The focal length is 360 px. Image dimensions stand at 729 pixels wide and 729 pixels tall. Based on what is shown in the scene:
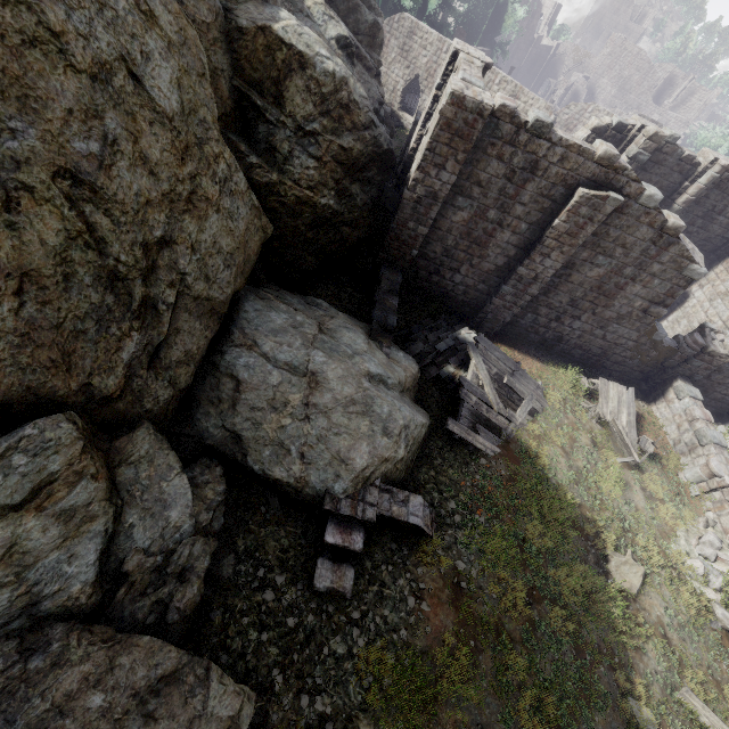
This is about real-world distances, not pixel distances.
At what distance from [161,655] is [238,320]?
23.4 feet

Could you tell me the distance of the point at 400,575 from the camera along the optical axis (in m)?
8.65

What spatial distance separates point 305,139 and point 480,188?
5818 mm

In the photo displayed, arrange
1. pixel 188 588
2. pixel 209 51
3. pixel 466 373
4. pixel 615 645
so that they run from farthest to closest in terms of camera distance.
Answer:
pixel 466 373 → pixel 615 645 → pixel 209 51 → pixel 188 588

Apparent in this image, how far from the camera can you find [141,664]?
534 cm

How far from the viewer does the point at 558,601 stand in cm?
954

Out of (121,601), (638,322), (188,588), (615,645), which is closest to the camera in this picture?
(121,601)

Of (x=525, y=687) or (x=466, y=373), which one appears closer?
(x=525, y=687)

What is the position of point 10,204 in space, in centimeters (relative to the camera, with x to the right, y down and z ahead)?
(-495, -224, 510)

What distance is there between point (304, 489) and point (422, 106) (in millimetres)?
34146

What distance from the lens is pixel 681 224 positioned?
39.4 ft

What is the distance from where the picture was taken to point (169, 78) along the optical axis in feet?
23.0

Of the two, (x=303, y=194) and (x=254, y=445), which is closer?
(x=254, y=445)

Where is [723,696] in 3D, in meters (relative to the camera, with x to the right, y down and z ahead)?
(9.35, 8.64, 9.48)

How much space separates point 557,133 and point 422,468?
10.6m

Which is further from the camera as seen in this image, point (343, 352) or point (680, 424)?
point (680, 424)

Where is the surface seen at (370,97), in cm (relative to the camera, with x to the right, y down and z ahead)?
(25, -1064, 1452)

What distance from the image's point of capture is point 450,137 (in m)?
10.9

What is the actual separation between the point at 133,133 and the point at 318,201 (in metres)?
5.72

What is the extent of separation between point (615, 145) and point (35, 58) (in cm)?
2299

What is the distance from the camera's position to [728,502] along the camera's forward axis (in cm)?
1324

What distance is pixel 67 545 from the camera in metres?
5.52

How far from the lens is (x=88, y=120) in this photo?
585 centimetres
